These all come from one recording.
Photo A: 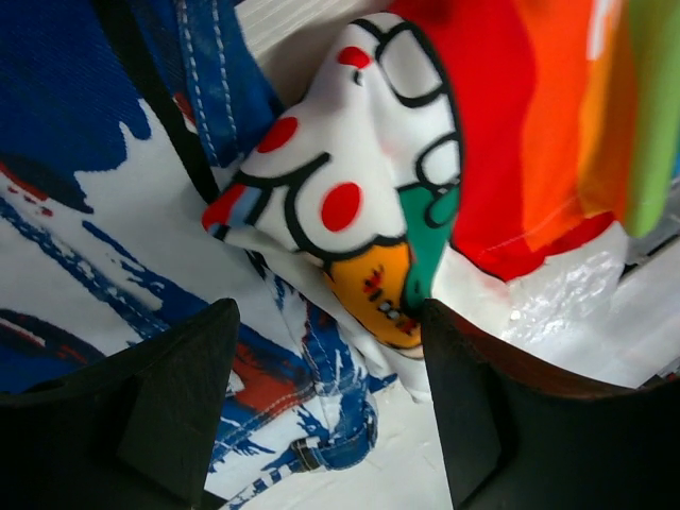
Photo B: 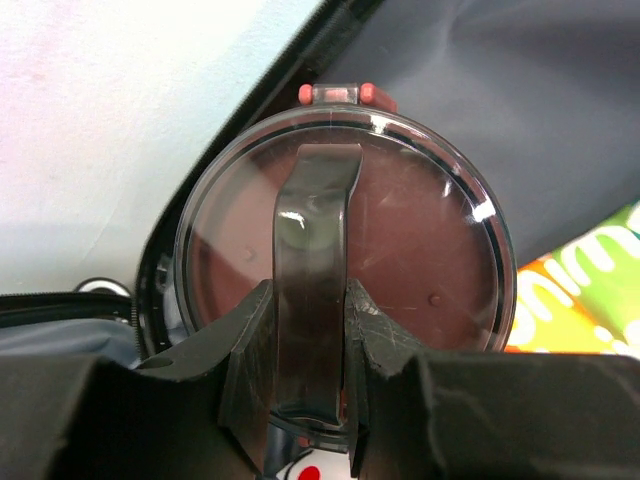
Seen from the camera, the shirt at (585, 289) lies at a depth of 19 cm.
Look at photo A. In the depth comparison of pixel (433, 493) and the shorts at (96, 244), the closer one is the shorts at (96, 244).
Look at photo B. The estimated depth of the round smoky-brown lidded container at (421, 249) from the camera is 16 cm.
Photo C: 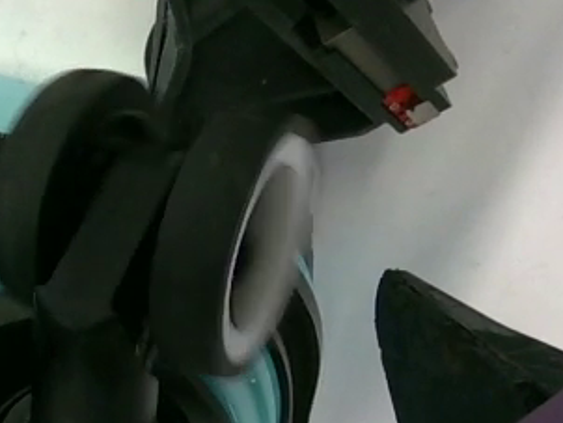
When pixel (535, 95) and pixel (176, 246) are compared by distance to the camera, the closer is pixel (176, 246).
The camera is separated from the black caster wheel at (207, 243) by 11 cm.
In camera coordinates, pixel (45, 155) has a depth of 12 cm.
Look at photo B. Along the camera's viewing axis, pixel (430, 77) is 20 cm out.
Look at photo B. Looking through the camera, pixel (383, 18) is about 19 cm away.
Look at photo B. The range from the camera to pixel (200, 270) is 17 cm.
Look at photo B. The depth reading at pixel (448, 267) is 16 cm.
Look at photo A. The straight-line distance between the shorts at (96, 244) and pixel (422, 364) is 13 cm.
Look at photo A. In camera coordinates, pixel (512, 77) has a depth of 14 cm.
